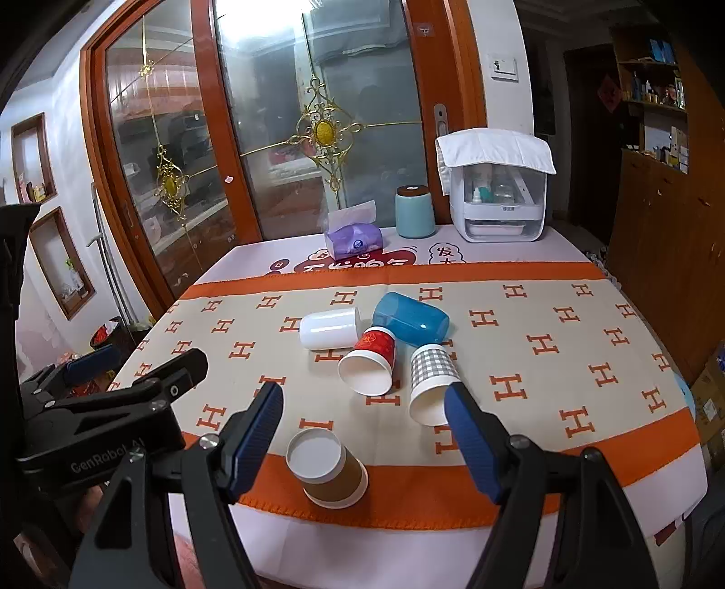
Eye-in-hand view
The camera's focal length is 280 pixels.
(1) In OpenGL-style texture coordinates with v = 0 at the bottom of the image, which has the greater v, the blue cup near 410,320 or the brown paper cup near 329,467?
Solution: The blue cup.
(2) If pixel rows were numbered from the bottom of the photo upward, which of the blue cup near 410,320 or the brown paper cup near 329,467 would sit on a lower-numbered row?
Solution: The brown paper cup.
